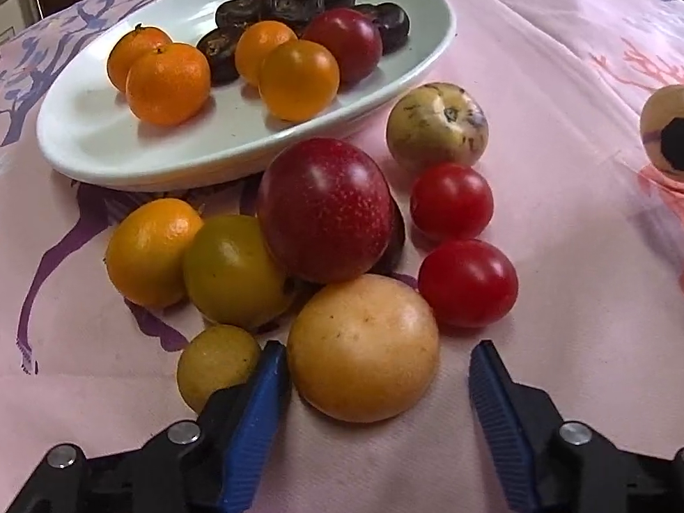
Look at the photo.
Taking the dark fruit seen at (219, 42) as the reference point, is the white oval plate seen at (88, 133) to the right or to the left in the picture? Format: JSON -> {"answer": "left"}
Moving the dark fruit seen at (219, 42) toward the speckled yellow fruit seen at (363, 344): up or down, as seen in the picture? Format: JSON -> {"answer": "down"}
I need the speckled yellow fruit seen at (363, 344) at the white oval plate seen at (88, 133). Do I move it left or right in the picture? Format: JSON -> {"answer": "left"}
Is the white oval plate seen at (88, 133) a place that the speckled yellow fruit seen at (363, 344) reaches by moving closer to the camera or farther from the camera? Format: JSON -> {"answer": "farther"}
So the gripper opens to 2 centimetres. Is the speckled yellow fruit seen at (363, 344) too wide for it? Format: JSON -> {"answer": true}
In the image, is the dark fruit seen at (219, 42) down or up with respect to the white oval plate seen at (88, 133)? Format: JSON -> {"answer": "up"}
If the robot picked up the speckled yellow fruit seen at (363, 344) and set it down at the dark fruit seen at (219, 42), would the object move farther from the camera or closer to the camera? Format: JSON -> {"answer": "farther"}
